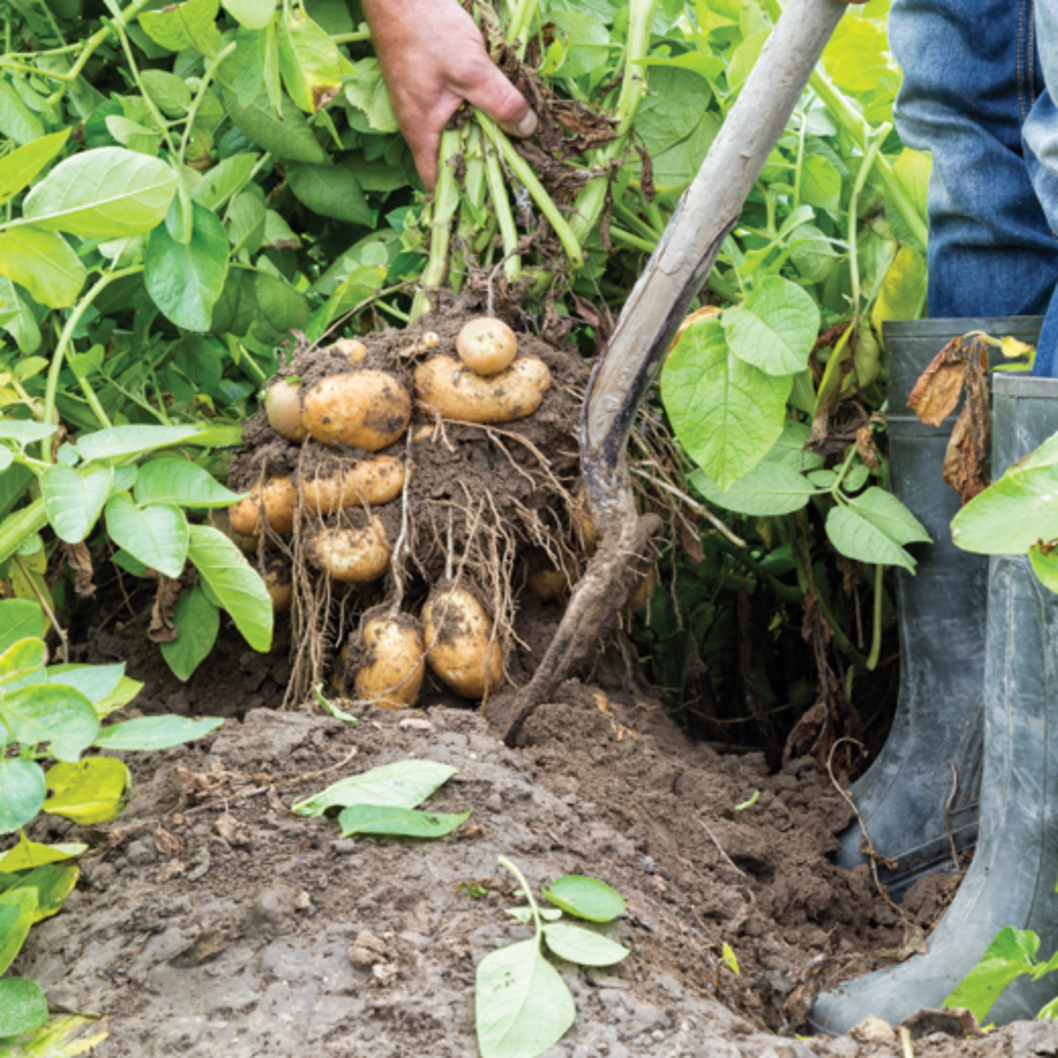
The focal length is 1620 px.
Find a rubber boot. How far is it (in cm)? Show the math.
Position in the image: (930, 639)
Opposite edges: (902, 896), (943, 322)
Size in the image = sqrt((943 - 902)^2 + (896 - 322)^2) = 575 px
True size: about 36.1 cm
Depth = focal length * true size / size in the image = 1620 * 36.1 / 575 = 101.7 cm
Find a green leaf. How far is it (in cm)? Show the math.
Position in the image: (721, 403)
Opposite edges: (688, 328), (749, 471)
Size in the image = sqrt((749 - 688)^2 + (471 - 328)^2) = 155 px
True size: about 9.2 cm
Depth = focal length * true size / size in the image = 1620 * 9.2 / 155 = 96.2 cm
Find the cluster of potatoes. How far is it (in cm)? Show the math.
Position in the image: (379, 485)
Opposite edges: (391, 704), (428, 338)
Size in the image = sqrt((428 - 391)^2 + (704 - 338)^2) = 368 px
True size: about 22.8 cm
Depth = focal length * true size / size in the image = 1620 * 22.8 / 368 = 100.4 cm
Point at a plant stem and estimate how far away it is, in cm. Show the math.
Position in the image: (440, 220)
Opposite edges: (418, 318), (454, 129)
Size in the image = sqrt((454 - 418)^2 + (318 - 129)^2) = 192 px
True size: about 12.8 cm
Depth = focal length * true size / size in the image = 1620 * 12.8 / 192 = 108.0 cm
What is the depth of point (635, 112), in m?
1.086
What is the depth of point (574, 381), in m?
1.045
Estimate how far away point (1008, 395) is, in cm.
84.4
